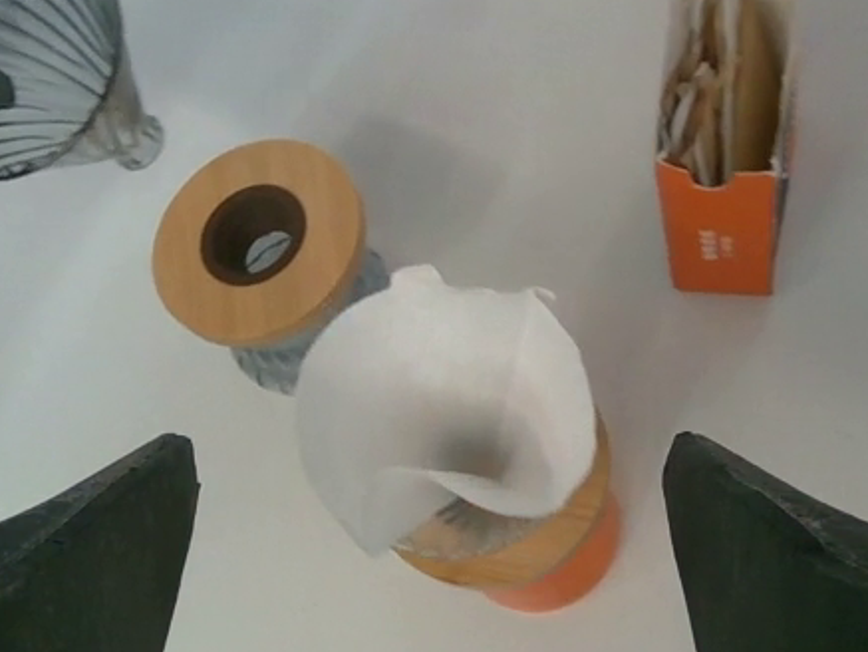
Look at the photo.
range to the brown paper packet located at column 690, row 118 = 41.0 cm
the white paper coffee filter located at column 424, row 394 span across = 9.7 cm
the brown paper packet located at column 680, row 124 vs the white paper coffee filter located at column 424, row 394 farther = The brown paper packet
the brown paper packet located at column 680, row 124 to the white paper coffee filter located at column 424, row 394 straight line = 20.4 cm
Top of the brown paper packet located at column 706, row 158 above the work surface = 12.0 cm
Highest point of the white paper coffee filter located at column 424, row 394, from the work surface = 21.3 cm
